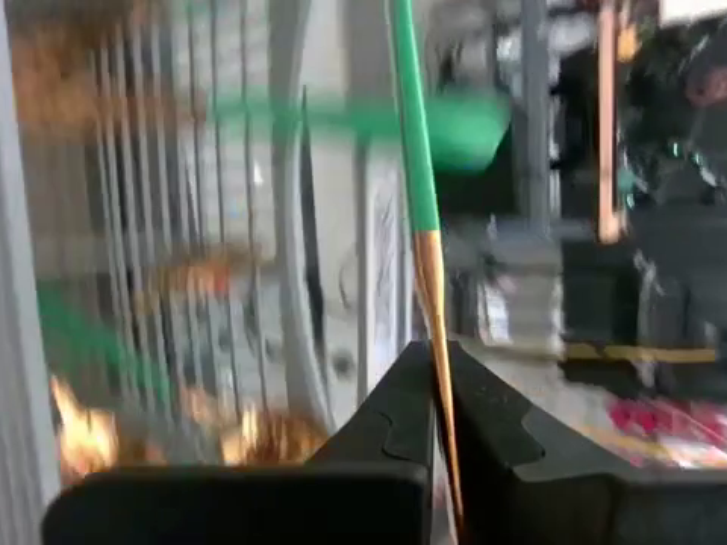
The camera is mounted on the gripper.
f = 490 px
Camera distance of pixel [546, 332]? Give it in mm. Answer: 2599 mm
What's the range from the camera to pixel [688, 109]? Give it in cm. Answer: 235.6 cm
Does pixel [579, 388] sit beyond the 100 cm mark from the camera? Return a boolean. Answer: true
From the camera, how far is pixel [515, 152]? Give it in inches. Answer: 79.8 in
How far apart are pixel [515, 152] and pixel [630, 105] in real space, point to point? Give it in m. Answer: 0.907 m
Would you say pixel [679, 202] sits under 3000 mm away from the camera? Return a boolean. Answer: true
